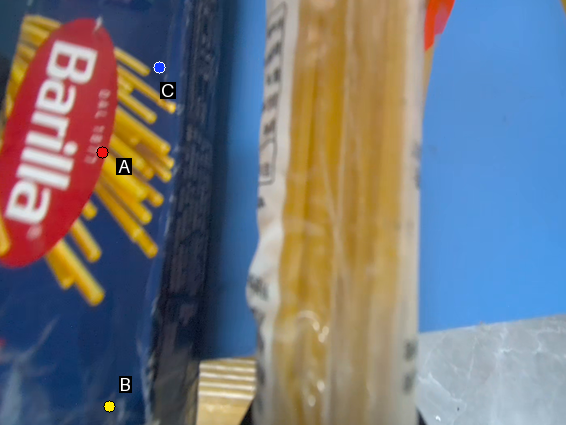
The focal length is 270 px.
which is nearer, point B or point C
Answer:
Point B
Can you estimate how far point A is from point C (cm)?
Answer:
4 cm
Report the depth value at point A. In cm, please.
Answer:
10 cm
